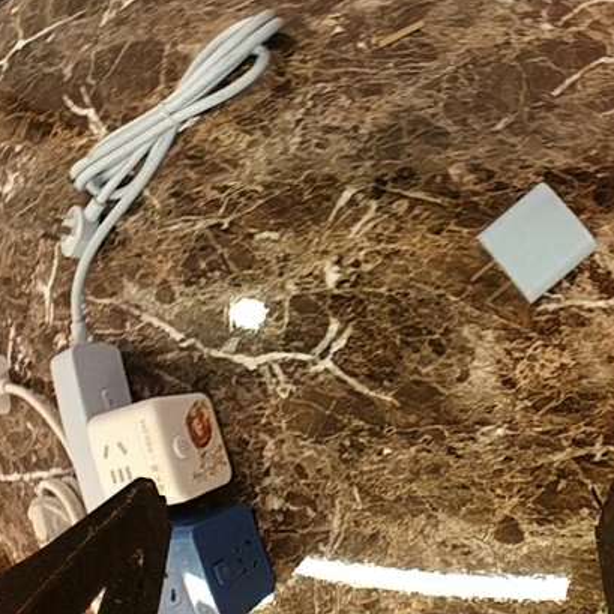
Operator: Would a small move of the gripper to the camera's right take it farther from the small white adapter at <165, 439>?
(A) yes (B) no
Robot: A
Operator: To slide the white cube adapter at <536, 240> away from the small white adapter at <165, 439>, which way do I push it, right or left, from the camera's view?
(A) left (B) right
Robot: B
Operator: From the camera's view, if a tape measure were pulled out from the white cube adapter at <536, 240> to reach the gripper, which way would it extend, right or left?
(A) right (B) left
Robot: B
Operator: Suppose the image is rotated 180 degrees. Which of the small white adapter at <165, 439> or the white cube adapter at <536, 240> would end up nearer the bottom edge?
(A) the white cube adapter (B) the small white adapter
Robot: A
